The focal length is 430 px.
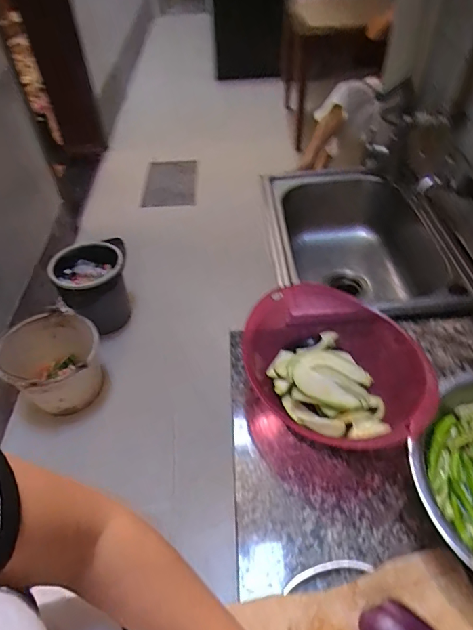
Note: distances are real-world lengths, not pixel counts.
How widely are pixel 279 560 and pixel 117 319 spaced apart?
4.088ft

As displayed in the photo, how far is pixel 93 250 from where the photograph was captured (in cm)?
157.3

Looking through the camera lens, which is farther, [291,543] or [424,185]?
[424,185]

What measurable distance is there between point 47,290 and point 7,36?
126.5 cm

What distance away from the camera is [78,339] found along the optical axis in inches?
60.82

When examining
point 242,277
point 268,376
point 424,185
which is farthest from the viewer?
point 242,277

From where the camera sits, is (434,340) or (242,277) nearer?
(434,340)

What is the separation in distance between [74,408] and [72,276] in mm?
497

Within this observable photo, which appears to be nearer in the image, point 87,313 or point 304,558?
point 304,558

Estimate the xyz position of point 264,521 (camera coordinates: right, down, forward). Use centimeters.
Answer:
(3.5, 26.0, 54.1)

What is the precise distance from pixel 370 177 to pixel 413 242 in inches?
9.89

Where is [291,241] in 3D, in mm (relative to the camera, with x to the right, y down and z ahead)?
(148, -199, 1161)

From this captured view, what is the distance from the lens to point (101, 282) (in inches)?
60.09

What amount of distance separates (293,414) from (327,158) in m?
1.644

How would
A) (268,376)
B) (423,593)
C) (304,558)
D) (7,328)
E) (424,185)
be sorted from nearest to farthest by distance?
1. (423,593)
2. (304,558)
3. (268,376)
4. (424,185)
5. (7,328)

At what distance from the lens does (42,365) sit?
1554 millimetres

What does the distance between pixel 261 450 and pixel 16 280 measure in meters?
1.151

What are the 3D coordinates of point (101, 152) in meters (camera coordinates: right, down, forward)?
(-0.743, -0.892, 2.360)

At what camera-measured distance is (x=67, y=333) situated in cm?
152.8

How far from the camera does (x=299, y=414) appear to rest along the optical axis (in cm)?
61.7

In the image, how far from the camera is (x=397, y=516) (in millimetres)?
537

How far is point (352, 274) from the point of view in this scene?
3.500 feet

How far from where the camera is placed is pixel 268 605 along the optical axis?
465mm
